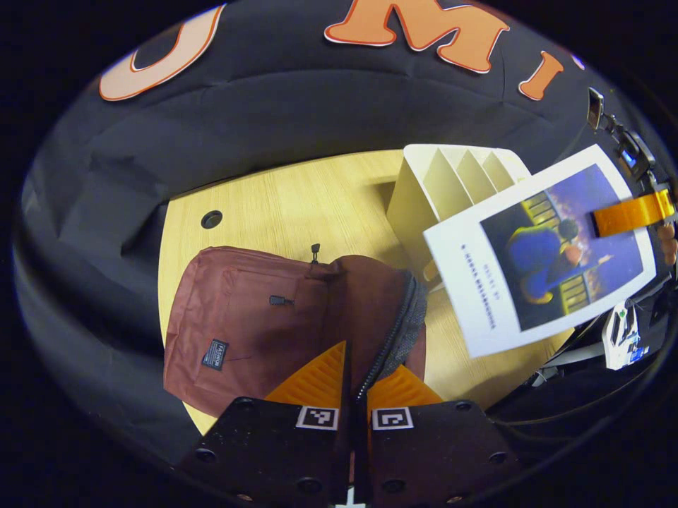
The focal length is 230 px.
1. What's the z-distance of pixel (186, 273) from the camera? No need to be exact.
32 centimeters
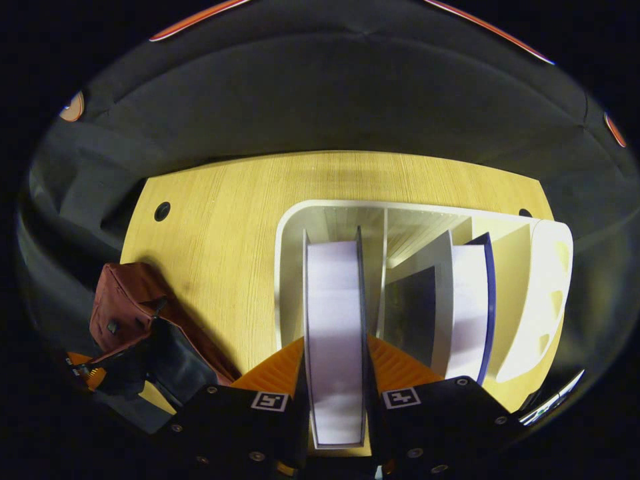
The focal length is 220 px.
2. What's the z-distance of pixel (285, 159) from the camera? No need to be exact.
40 centimeters
